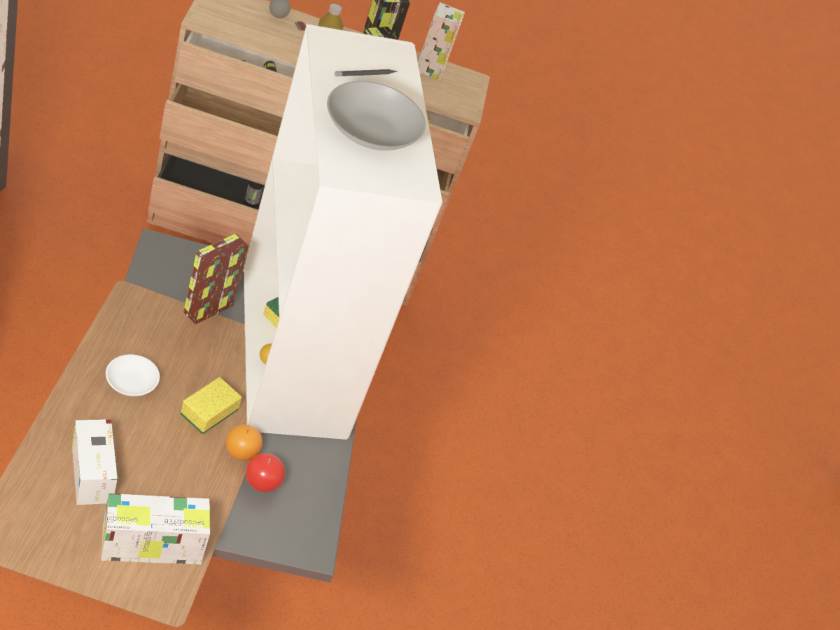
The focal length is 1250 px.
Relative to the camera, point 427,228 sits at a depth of 1.98 m.
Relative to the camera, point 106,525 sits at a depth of 2.02 m.
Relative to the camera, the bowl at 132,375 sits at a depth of 2.32 m.
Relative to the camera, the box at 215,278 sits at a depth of 2.38 m.
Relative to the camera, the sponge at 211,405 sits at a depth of 2.28 m.
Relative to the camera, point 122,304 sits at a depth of 2.44 m.
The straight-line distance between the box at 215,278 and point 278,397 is 0.29 m.
